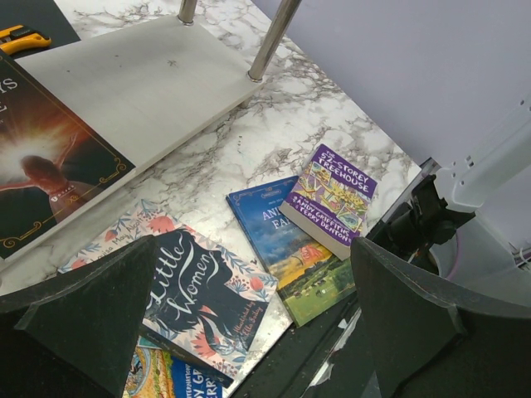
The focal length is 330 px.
Is it a move to the right to line the TCP up with the book at column 314, row 278?
A. Yes
B. No
A.
Moving forward 0.06 m along where it's aimed, does the hand stay short of the book at column 314, row 278?
A. No
B. Yes
B.
